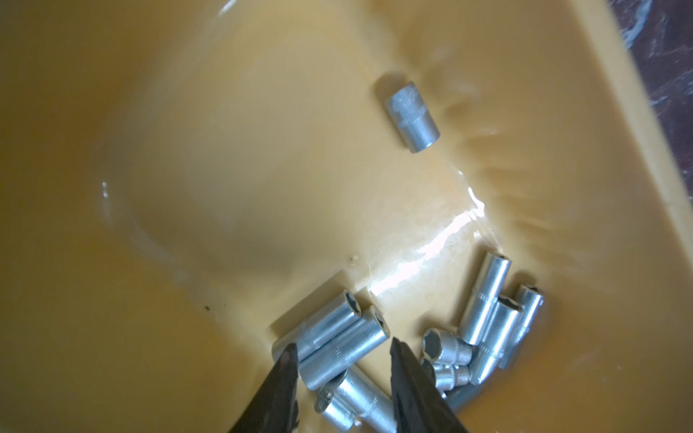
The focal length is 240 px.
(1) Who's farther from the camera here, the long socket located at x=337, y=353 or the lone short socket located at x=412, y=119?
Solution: Looks like the long socket.
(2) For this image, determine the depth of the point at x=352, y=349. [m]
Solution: Maybe 0.118 m.
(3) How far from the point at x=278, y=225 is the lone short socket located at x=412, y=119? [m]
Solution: That's roughly 0.074 m.
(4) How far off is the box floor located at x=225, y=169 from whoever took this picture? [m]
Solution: Looks like 0.109 m.
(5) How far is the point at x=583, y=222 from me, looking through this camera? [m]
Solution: 0.082 m, roughly.
